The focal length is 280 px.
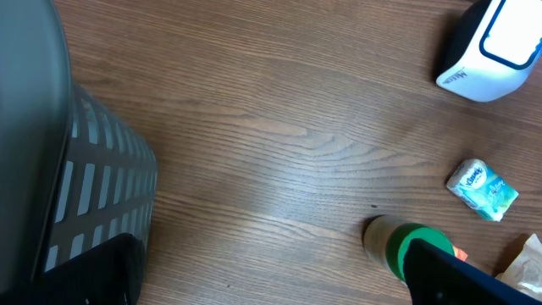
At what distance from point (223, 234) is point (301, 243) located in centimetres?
10.3

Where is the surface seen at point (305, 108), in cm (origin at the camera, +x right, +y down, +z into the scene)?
(4.5, -6.0, 37.5)

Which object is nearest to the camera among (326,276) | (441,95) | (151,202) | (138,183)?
(138,183)

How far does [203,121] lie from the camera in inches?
14.11

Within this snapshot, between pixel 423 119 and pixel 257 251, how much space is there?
0.968 feet

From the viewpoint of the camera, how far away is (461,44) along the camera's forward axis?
0.361 m

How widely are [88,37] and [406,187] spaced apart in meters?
0.468

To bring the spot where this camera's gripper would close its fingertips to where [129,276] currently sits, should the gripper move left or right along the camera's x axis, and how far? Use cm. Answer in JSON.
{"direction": "left", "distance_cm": 4.7}

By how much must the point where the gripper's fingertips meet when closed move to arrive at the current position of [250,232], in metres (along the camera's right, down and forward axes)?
(-0.027, 0.068, 0.258)

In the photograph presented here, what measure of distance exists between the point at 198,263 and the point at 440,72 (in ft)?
1.369

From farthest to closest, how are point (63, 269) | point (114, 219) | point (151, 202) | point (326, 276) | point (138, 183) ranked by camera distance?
point (326, 276)
point (151, 202)
point (138, 183)
point (114, 219)
point (63, 269)

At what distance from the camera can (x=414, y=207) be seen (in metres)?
0.380

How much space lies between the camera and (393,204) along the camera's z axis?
1.237 ft

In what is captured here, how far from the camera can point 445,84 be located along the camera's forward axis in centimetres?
38.7

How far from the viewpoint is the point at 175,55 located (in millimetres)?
362

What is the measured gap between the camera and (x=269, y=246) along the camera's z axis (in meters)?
0.355

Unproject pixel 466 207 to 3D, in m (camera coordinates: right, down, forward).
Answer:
(0.276, 0.077, 0.388)

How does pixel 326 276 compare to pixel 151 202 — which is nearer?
pixel 151 202

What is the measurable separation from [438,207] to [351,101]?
0.633 ft

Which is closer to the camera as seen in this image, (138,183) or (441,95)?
(138,183)

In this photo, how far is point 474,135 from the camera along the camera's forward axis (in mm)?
398

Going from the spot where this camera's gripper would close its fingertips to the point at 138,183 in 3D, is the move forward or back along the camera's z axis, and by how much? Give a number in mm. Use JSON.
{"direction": "forward", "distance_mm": 158}

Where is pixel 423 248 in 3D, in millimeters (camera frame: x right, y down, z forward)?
(47, 30, 86)

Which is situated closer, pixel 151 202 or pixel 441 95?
pixel 151 202

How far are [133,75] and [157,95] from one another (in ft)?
0.130

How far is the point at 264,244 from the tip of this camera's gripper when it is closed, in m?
0.272

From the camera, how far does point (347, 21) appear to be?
0.392m
